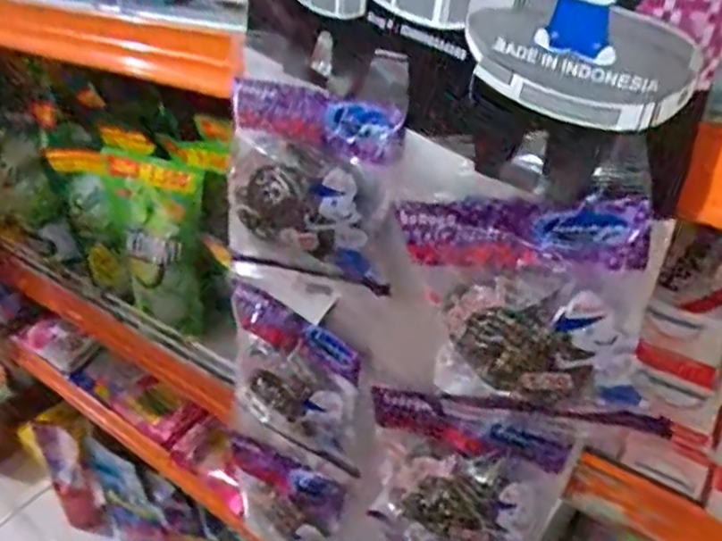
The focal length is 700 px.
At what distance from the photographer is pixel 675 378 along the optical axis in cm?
32.2

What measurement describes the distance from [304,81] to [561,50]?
121 millimetres

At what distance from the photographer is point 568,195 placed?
23.9 cm

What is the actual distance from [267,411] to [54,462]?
887 mm

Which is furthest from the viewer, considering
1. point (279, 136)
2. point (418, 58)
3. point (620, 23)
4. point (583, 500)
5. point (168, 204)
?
point (168, 204)

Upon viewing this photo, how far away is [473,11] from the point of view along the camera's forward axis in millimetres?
234

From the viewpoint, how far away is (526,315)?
24.8 cm

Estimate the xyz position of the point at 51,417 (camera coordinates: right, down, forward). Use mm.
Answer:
(-583, 277, 1313)

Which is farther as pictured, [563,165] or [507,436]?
[507,436]

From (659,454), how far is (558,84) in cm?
22.4

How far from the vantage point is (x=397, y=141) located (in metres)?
0.279

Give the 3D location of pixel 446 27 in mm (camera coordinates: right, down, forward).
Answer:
(30, -87, 249)

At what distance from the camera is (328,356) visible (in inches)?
14.14

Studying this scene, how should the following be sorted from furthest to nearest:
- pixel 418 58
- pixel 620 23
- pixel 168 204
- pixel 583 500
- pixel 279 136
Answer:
pixel 168 204
pixel 583 500
pixel 279 136
pixel 418 58
pixel 620 23

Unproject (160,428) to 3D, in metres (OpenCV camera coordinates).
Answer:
(-0.259, 0.203, 0.900)

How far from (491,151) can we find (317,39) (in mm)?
93

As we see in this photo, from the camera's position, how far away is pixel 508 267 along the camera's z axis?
0.255 meters

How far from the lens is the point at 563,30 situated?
8.44 inches

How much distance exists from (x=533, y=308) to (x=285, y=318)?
0.520 ft

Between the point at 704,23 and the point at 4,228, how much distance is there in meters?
0.951

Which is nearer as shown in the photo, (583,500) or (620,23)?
(620,23)

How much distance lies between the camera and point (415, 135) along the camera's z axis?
0.897 feet

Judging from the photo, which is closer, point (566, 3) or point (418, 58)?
point (566, 3)
